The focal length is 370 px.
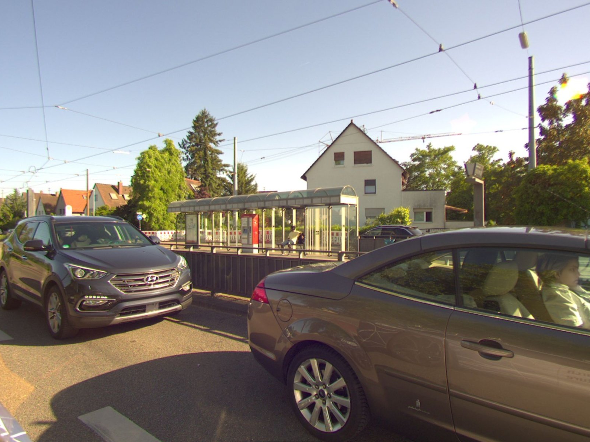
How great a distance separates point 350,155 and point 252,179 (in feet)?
102

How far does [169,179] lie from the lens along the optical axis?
154 ft

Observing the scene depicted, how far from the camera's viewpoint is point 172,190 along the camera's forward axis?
46532mm

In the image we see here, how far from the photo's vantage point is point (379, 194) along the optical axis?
35.9 metres

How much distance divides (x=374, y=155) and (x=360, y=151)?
143cm

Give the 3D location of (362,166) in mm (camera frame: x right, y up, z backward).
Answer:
(6558, 5160, -36259)

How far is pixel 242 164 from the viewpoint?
6458 cm

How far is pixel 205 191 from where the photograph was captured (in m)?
52.1

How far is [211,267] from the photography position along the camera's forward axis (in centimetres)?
695

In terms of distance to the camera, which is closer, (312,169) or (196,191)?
(312,169)

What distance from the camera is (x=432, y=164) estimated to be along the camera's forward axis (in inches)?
2138

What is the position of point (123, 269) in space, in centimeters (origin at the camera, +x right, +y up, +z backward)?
(-226, -62, -477)

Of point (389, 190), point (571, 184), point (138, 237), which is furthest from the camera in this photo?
point (389, 190)

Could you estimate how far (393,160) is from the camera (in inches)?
1393

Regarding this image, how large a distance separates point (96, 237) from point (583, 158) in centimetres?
2201

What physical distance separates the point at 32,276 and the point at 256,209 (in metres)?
13.8

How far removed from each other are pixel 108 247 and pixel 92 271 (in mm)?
913

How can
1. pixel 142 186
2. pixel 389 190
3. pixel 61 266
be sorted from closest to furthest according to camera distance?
pixel 61 266, pixel 389 190, pixel 142 186

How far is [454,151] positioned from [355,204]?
44078 millimetres

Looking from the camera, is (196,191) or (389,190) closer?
(389,190)

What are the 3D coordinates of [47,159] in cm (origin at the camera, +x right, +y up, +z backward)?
(-1370, 333, -1981)

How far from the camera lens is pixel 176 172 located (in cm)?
4880

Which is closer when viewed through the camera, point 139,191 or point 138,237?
point 138,237
